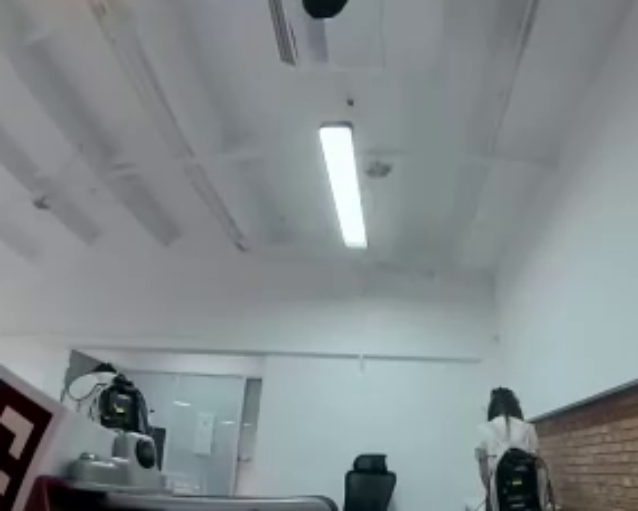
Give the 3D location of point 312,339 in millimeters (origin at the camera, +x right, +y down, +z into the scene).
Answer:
(-92, 875, 3584)

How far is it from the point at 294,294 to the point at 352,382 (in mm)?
1236

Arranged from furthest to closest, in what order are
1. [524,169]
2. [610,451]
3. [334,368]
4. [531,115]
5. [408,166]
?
1. [334,368]
2. [408,166]
3. [524,169]
4. [531,115]
5. [610,451]

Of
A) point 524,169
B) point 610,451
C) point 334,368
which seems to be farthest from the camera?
point 334,368

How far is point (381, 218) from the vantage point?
3.496m

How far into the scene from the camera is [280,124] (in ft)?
9.884

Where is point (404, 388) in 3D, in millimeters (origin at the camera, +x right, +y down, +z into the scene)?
(798, 1290, 3055)

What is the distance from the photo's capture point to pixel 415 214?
332.1cm

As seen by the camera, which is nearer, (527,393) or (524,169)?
(527,393)

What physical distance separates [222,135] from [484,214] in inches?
98.49

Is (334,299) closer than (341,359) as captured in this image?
No

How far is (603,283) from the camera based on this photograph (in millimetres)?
1396

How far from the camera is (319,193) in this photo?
353.2 cm

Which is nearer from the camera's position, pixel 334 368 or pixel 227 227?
pixel 334 368

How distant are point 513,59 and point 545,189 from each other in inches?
41.17

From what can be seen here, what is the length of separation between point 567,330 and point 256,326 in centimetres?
311.8

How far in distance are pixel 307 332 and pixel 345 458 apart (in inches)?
54.44

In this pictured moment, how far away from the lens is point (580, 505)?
1.246m

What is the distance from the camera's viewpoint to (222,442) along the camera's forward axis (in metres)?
3.301

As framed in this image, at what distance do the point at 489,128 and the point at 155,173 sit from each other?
10.741ft

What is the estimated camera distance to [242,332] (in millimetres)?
3826

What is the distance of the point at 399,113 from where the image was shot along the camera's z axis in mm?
2597

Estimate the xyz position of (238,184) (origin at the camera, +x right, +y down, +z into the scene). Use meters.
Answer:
(-0.824, -0.725, 3.693)
